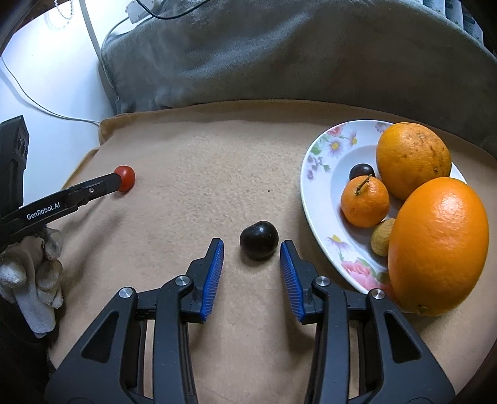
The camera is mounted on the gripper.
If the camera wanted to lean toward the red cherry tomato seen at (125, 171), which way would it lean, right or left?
left
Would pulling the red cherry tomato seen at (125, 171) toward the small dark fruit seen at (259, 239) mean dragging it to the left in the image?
no
